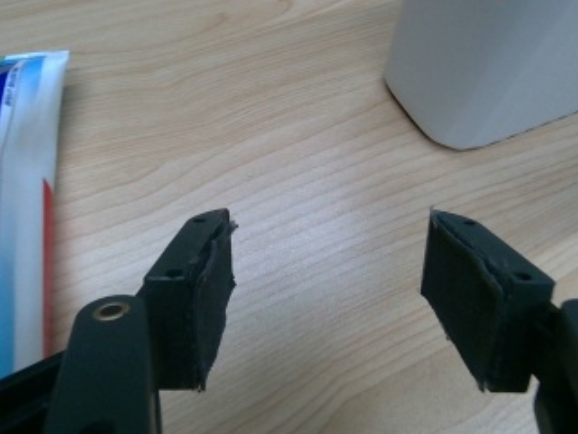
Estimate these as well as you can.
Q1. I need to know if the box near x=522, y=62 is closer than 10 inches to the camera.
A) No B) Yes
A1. B

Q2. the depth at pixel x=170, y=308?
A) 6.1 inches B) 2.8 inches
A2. B

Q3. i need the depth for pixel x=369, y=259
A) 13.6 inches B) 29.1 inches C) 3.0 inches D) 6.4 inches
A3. D

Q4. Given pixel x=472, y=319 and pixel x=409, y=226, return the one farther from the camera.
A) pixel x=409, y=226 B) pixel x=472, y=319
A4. A

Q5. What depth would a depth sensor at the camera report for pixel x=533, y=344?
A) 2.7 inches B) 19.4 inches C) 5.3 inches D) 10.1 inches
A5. A

